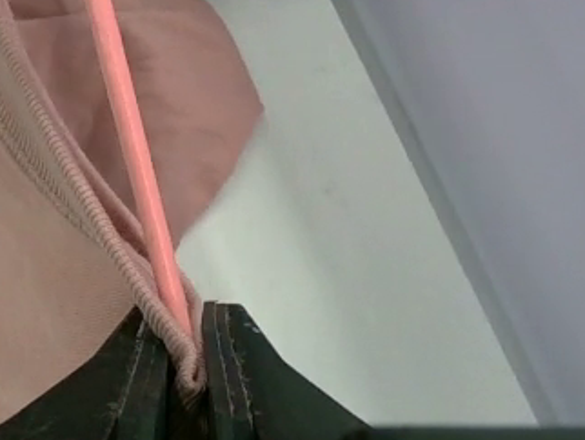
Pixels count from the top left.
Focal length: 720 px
Of the spot at pixel column 186, row 359 and the spot at pixel column 233, row 131, the one in front from the camera's view is the spot at pixel column 186, row 359.
Along the camera's viewing axis, the spot at pixel column 489, row 315 is 61 centimetres out.
From the viewpoint of this photo, the spot at pixel column 318, row 302 is 53 centimetres away.
Between the spot at pixel column 155, row 419 and the spot at pixel column 335, row 242, the one more in the foreground is the spot at pixel column 155, row 419.
The z-distance from the camera to the spot at pixel column 442, row 97 is 60 centimetres.
